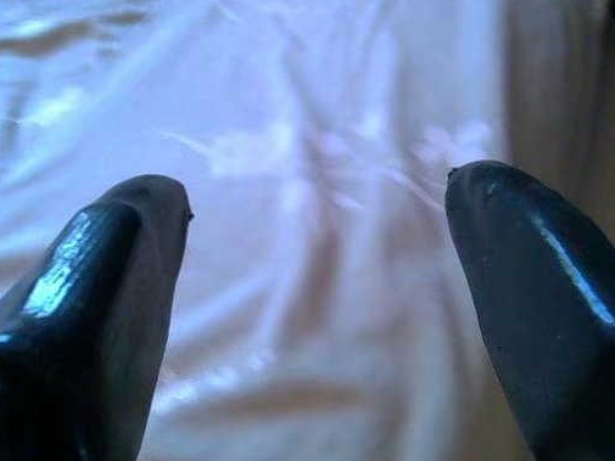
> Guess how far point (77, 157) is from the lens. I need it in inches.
11.7
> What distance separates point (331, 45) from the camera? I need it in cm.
32.0
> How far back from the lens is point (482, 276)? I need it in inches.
3.4
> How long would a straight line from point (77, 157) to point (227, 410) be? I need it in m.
0.192
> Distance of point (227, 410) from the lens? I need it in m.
0.185
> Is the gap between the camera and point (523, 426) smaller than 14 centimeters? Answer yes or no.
yes
